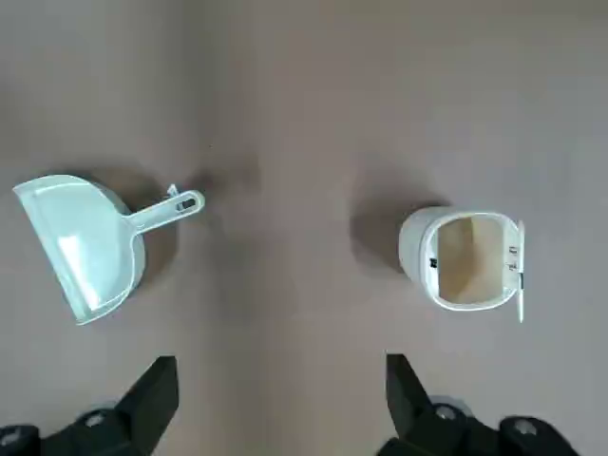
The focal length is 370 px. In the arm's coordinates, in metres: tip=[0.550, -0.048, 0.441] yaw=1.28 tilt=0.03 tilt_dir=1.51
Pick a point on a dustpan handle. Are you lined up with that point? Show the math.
Dustpan handle: at (184, 204)
Where the gripper would land: (292, 234)
Error right in the image ≈ -0.149 m
Error up in the image ≈ 0.051 m
Image right, in the arm's axes = (cos(yaw), sin(yaw)) = (cos(1.28), sin(1.28)) = (0.287, 0.958)
Image up, in the arm's axes = (-sin(yaw), cos(yaw)) = (-0.958, 0.287)
Move = error right * image right + error up * image up = -0.149 * (0.287, 0.958) + 0.051 * (-0.958, 0.287) = (-0.092, -0.128) m
New position = tip + move = (0.550, -0.048) + (-0.092, -0.128) = (0.458, -0.176) m
Length of the move = sqrt((-0.092)^2 + (-0.128)^2) = 0.158 m
Lined up (within 0.02 m)? 0.158 >= 0.02, so no
